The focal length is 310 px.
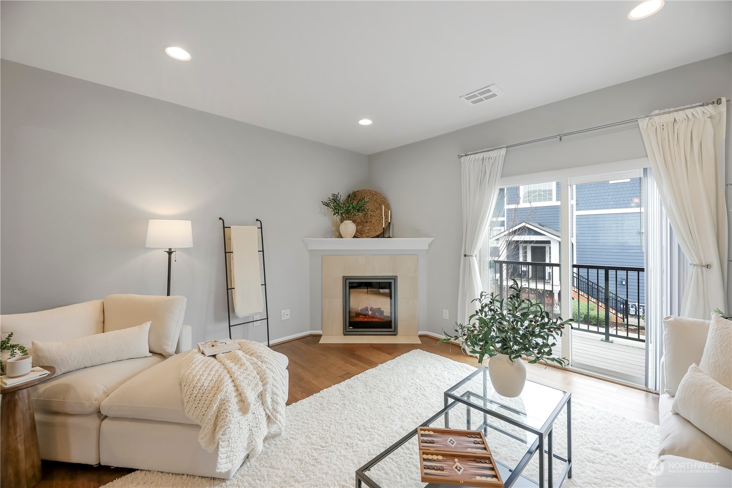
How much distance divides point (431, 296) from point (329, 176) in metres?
2.11

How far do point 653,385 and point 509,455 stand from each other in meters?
1.83

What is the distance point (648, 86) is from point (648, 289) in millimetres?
1613

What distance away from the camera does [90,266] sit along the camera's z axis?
253 centimetres

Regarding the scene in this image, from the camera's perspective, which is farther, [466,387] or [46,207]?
[46,207]

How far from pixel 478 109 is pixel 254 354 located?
294cm

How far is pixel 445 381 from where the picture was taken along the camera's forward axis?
8.82 feet

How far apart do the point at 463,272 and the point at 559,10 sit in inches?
97.3

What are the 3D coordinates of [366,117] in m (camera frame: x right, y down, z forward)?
(0.00, -1.33, 3.24)

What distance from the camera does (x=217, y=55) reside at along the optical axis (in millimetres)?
2139

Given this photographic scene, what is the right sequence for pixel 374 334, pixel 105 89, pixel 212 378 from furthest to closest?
pixel 374 334 > pixel 105 89 > pixel 212 378

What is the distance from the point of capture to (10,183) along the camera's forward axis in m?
2.20

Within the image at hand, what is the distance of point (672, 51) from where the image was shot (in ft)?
6.97

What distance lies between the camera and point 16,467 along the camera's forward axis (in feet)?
4.96

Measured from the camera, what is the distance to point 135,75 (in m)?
2.41

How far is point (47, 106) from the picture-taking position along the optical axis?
2.34 metres

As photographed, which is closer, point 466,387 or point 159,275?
point 466,387

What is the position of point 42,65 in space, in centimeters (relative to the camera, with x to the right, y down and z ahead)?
(-238, -131, 227)

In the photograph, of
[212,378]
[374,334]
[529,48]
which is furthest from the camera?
[374,334]

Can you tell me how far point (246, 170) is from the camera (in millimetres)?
3447

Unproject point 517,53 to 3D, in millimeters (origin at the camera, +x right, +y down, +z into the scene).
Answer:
(1039, -1309, 2123)

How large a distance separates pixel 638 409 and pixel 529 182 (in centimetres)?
205

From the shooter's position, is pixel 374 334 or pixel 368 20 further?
pixel 374 334
